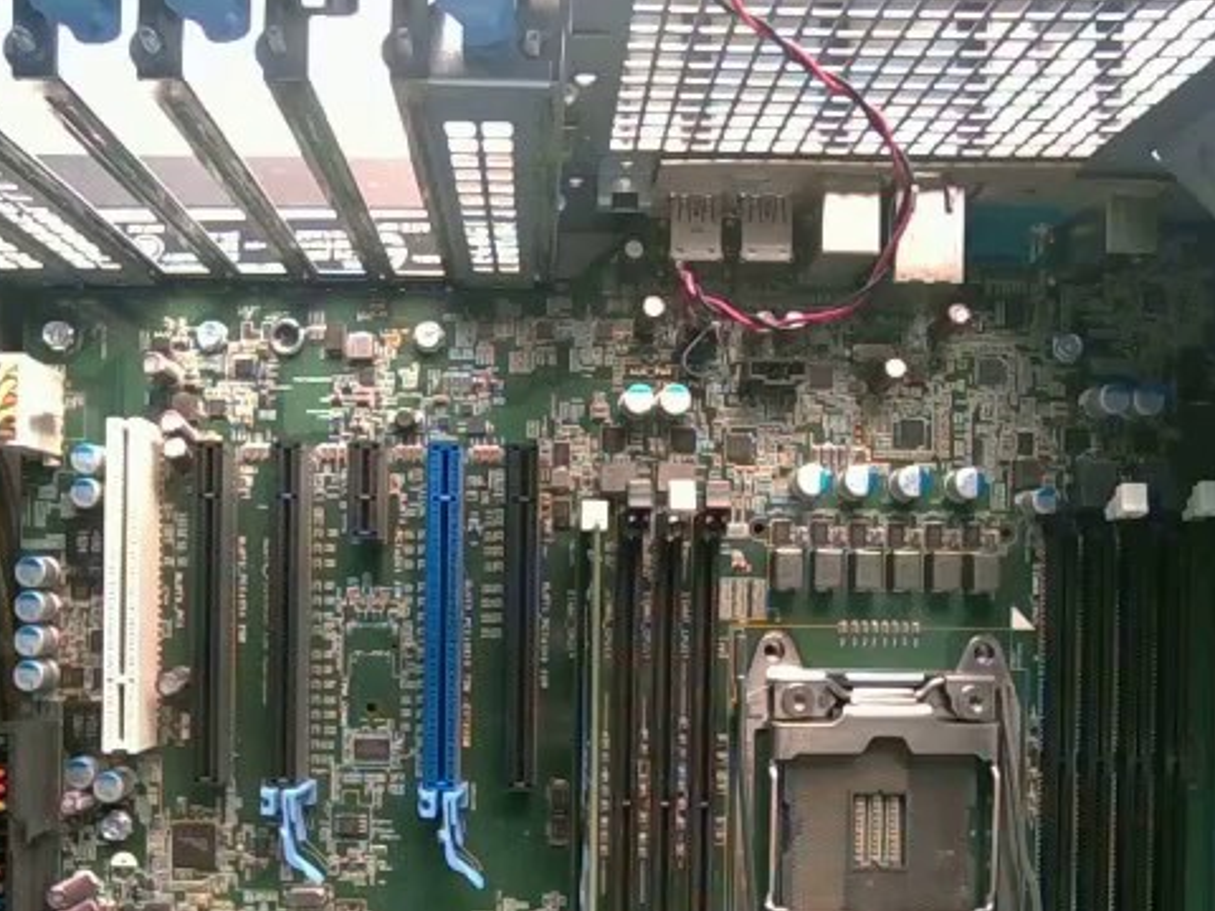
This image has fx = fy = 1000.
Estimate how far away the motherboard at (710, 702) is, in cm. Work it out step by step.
Actual size ≈ 31.9 cm
Edges: (30, 690), (1207, 711)
Size in pixels = √((1207 − 30)² + (711 − 690)²) = 1177 px
Distance from the camera = focal length × actual size ÷ size in pixels = 1000 × 31.9 ÷ 1177 = 27.1 cm
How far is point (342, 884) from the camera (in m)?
0.271
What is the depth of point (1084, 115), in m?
0.211
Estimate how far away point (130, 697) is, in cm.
25.6
